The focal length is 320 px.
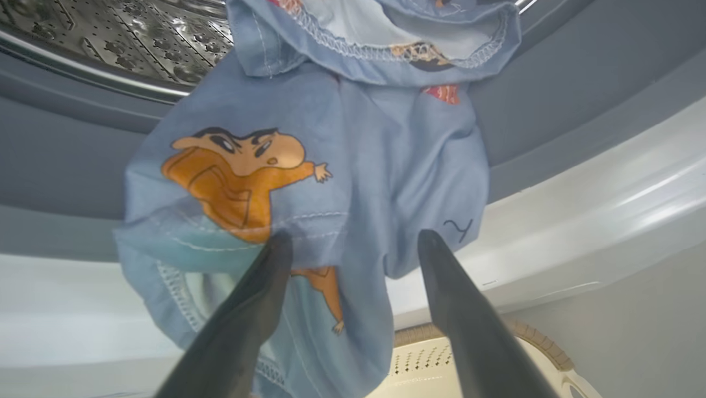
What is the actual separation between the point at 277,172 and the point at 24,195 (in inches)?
2.88

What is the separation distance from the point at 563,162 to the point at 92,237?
0.572 ft

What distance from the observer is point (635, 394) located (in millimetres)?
335

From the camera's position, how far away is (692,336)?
0.35 m

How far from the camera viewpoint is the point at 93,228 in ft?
0.34

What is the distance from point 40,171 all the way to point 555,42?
0.716ft

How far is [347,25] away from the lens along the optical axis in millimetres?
122

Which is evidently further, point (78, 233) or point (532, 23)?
point (532, 23)

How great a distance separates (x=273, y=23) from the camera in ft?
0.39

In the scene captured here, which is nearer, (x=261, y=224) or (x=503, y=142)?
(x=261, y=224)

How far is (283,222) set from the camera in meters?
0.10

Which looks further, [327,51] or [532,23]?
[532,23]

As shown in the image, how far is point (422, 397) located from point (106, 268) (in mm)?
346

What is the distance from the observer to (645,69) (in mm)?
115

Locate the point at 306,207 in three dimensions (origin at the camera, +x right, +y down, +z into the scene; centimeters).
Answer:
(-1.5, 0.3, 10.2)

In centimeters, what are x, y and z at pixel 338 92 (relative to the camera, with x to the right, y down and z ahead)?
(-0.6, -4.0, 11.8)

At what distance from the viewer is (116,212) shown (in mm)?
106
